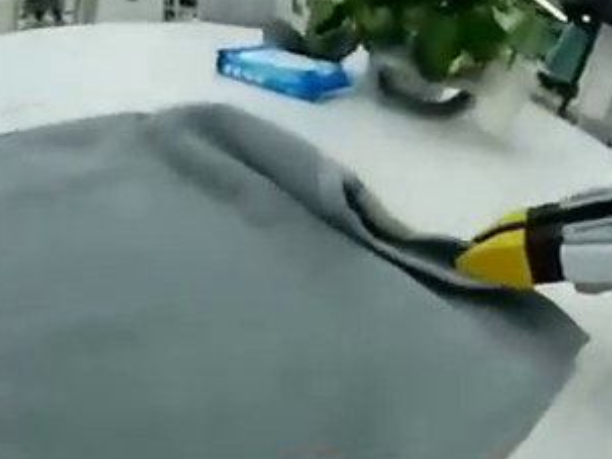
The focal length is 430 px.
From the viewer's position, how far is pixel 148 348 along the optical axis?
6.41 inches

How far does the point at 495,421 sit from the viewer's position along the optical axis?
0.167m

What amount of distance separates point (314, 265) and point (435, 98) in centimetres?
46.3

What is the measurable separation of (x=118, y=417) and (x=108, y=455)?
0.053ft

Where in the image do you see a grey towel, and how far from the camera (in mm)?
(126, 312), 176 mm

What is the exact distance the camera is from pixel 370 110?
566 millimetres

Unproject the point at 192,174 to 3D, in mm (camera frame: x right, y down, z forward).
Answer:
(-75, -38, 280)

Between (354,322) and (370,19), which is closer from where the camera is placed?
(354,322)

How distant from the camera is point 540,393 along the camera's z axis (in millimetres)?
187

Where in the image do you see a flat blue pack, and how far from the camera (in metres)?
(283, 71), 0.526 metres

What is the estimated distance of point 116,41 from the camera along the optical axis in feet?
2.227

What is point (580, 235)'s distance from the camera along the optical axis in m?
0.180

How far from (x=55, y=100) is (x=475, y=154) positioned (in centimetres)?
50.4

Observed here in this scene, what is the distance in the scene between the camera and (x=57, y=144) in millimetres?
297

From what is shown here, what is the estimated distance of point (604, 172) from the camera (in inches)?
31.62

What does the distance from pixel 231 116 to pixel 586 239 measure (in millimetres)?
234

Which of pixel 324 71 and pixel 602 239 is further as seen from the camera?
pixel 324 71

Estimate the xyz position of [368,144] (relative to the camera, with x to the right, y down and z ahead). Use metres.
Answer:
(0.063, -0.089, 0.435)

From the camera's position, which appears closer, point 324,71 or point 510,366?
point 510,366

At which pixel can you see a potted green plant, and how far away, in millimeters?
(429, 9), 502 millimeters
